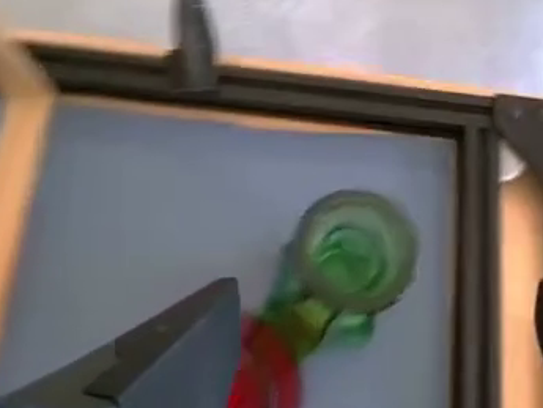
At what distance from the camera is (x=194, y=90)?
0.907 feet

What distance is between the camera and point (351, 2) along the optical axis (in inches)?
51.94

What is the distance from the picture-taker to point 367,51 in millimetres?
1279

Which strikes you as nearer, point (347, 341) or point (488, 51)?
point (347, 341)

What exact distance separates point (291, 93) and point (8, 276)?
0.552 feet

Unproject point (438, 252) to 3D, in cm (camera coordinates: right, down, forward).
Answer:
(9.1, 2.6, 26.9)

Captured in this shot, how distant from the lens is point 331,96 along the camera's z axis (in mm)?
282

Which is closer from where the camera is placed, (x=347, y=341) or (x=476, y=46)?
(x=347, y=341)

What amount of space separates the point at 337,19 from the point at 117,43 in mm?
1107

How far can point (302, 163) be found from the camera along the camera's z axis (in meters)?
0.284

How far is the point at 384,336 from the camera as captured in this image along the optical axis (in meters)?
0.258

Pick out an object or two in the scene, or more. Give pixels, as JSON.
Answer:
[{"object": "green vase", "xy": [350, 254]}]

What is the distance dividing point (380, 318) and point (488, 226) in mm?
76

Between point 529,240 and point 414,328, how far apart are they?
0.081m

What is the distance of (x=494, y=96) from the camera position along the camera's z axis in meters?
0.275

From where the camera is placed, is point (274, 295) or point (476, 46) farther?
point (476, 46)

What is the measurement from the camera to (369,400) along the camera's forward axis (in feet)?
0.820

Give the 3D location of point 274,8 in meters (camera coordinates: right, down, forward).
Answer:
(0.013, -0.489, 1.312)
